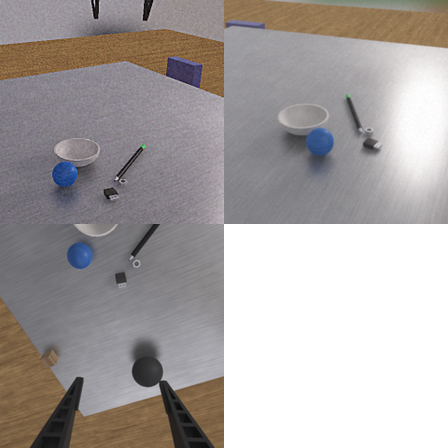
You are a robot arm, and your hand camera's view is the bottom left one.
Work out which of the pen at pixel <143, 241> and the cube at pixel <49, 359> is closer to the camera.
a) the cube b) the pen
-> b
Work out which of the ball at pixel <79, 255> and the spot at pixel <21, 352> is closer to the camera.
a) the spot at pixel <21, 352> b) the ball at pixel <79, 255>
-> b
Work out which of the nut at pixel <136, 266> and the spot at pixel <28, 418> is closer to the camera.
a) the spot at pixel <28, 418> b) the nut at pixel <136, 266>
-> b
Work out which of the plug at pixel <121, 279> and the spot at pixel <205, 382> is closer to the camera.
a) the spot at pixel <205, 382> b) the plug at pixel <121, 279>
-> b
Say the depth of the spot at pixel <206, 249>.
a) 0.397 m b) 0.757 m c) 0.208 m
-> a
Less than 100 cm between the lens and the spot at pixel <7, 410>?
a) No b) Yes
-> a
